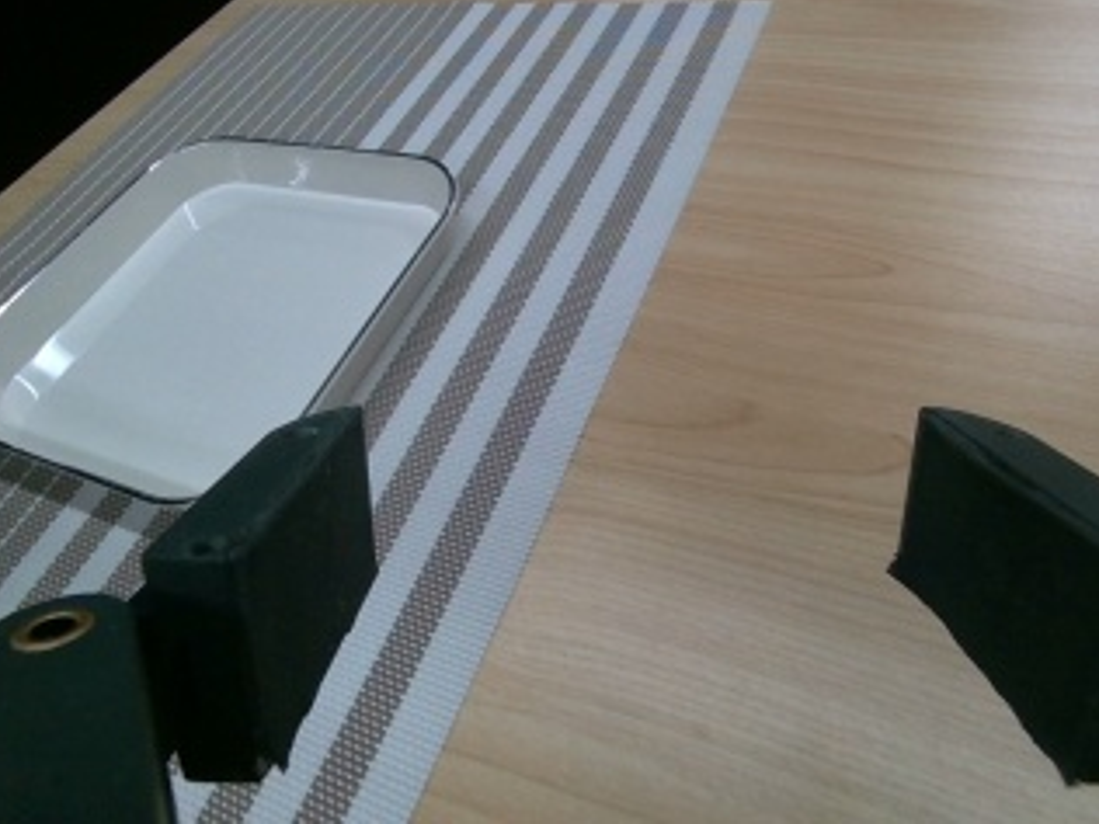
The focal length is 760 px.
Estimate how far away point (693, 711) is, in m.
0.163
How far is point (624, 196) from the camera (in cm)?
27.0
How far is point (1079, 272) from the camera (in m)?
0.212
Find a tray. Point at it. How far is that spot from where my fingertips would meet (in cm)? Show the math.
Where the fingertips would meet: at (635, 450), depth ~ 11.2 cm
Tray: at (203, 311), depth ~ 27.7 cm
Ahead = object depth - fingertip depth = 27.7 - 11.2 = 16.5 cm
Right of the fingertips ~ -14.6 cm
Down from the fingertips ~ -4.1 cm
Straight-line distance = sqrt(ahead**2 + right**2 + down**2) = sqrt(16.5**2 + (-14.6)**2 + (-4.1)**2) = 22.4 cm
